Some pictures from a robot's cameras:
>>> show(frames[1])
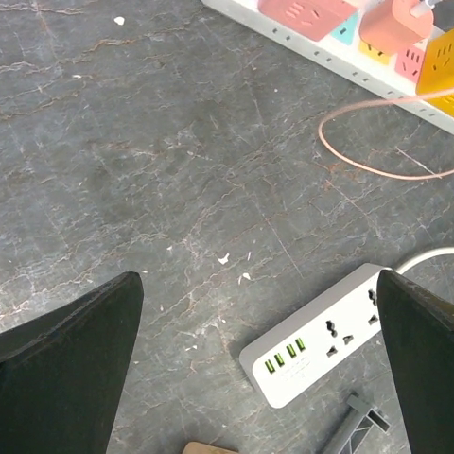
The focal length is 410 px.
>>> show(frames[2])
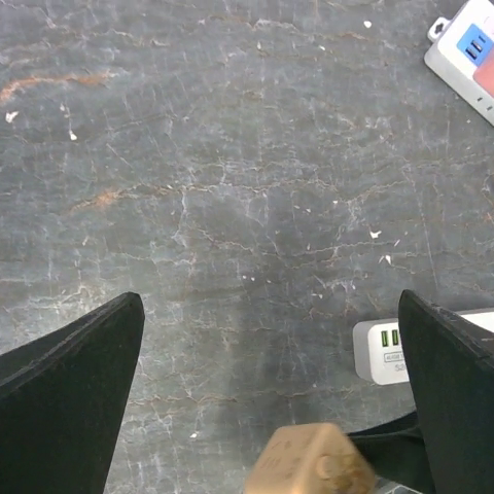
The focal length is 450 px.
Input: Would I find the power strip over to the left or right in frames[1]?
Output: Right.
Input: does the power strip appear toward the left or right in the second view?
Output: Right.
